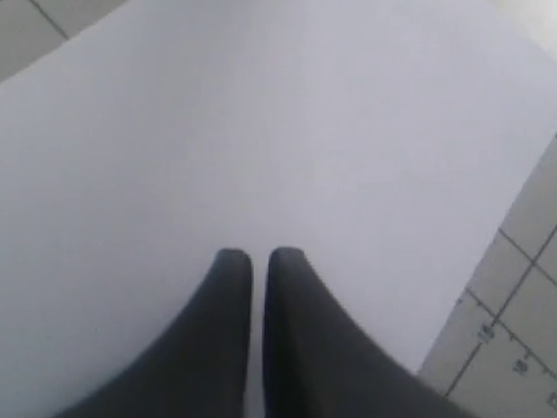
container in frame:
no
depth of point [328, 160]:
0.160 m
paper pixel:
[245, 89]
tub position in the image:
not in this picture
